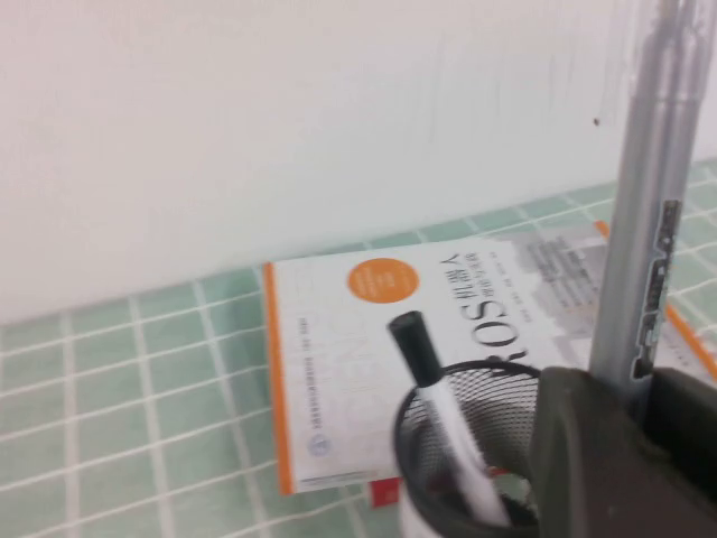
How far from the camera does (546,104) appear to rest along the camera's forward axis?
533 mm

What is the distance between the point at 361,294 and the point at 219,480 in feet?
0.49

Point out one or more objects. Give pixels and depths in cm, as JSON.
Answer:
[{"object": "slim grey pen", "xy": [644, 202], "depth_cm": 10.1}]

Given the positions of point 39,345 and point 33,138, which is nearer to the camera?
point 33,138

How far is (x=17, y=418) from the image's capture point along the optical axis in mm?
427

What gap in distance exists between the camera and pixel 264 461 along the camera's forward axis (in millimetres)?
394

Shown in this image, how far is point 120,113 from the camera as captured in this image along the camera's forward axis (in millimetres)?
424

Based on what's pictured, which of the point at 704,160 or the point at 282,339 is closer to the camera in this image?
the point at 282,339

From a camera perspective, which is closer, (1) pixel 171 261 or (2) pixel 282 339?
(2) pixel 282 339

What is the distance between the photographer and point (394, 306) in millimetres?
446

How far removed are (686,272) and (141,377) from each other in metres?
0.40

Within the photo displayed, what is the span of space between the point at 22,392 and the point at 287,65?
10.75 inches

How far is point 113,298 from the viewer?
0.51 metres

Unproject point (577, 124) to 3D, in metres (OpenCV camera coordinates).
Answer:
(0.184, -0.125, 0.557)

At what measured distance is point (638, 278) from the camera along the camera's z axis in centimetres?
10.4

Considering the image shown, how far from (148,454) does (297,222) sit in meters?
0.21

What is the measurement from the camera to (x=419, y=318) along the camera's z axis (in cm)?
28.7

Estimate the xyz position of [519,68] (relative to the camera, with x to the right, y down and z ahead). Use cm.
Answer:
(12.4, -15.4, 50.5)
